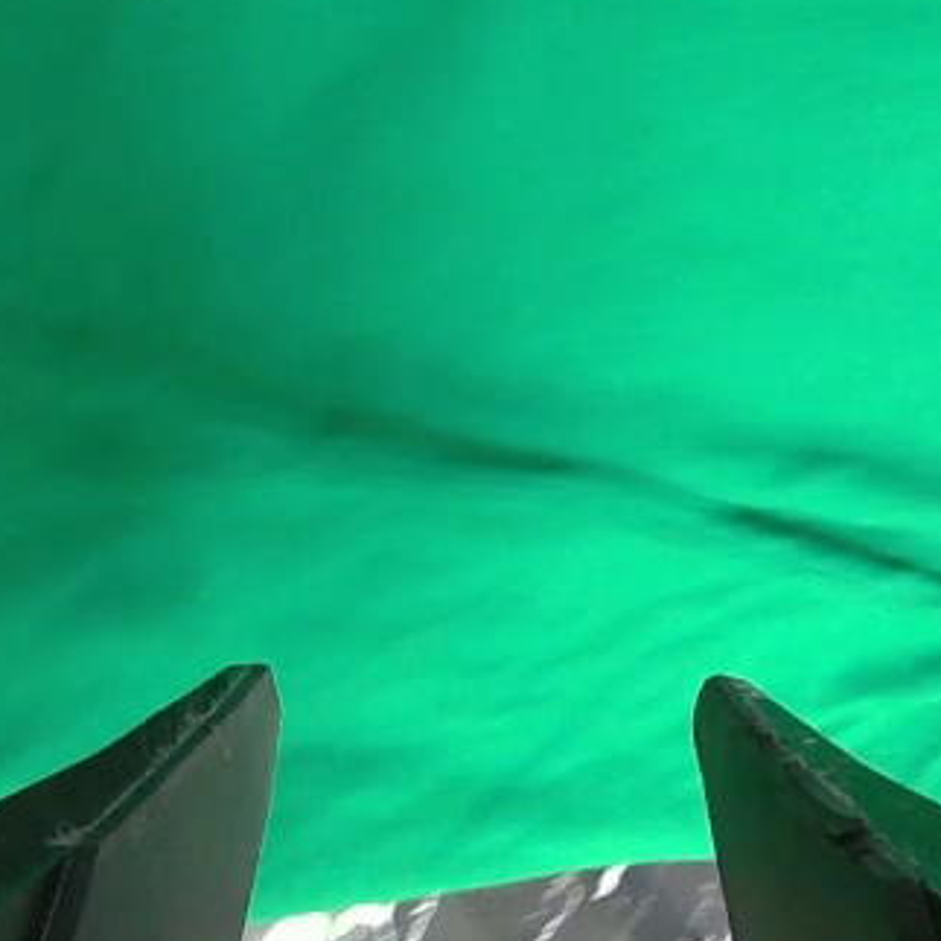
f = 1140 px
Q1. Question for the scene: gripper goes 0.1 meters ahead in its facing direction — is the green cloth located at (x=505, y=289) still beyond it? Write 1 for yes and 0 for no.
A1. 0

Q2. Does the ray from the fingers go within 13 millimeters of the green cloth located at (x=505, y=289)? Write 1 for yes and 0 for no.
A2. 0

